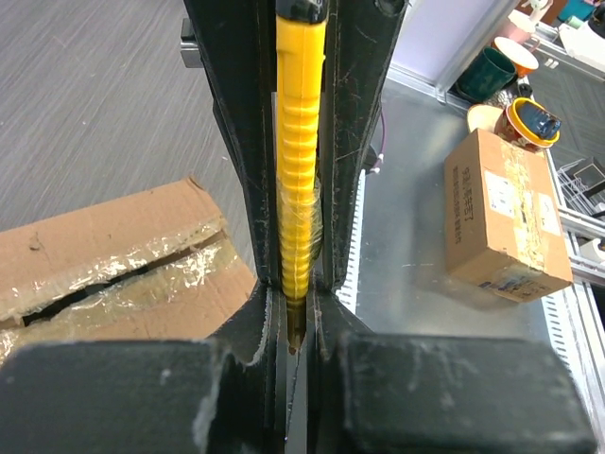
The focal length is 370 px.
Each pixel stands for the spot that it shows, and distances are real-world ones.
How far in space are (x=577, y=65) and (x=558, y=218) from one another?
86.7 cm

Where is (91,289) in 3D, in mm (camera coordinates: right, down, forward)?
(-179, 51, 310)

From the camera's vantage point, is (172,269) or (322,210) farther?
(172,269)

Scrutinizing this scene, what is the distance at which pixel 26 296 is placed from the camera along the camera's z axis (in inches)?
11.17

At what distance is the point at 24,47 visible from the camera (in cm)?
53.0

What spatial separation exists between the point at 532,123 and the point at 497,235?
0.335 m

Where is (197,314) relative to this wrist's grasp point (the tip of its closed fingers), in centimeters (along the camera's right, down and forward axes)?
(-9.1, 5.8, 18.0)

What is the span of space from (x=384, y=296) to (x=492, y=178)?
265 millimetres

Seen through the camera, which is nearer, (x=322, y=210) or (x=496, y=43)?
(x=322, y=210)

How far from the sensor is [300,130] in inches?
3.31

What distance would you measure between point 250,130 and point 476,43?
83.4cm

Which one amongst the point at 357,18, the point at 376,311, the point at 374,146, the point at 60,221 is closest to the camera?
the point at 357,18

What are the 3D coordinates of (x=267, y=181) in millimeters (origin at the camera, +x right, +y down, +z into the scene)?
(-10, -13, 100)

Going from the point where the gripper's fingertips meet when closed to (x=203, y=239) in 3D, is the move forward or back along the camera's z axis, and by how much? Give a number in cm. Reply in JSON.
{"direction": "forward", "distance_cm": 20.5}

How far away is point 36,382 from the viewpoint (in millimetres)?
31

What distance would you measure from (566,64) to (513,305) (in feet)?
3.205

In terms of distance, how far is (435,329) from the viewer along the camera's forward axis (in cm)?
52.9

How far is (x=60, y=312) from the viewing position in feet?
0.980

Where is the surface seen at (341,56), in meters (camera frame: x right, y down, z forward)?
(0.009, -0.041, 0.088)

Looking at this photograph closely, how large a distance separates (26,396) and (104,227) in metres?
0.341

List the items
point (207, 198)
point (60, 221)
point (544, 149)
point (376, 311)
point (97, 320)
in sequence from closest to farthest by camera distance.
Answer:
point (97, 320) < point (60, 221) < point (207, 198) < point (376, 311) < point (544, 149)

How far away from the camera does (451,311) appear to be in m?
0.555

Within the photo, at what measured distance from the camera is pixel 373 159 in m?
0.648

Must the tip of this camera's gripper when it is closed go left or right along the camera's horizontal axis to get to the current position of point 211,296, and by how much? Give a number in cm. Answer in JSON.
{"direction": "left", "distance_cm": 8.1}

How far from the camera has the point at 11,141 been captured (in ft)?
1.496

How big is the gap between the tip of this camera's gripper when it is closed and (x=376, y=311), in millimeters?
388
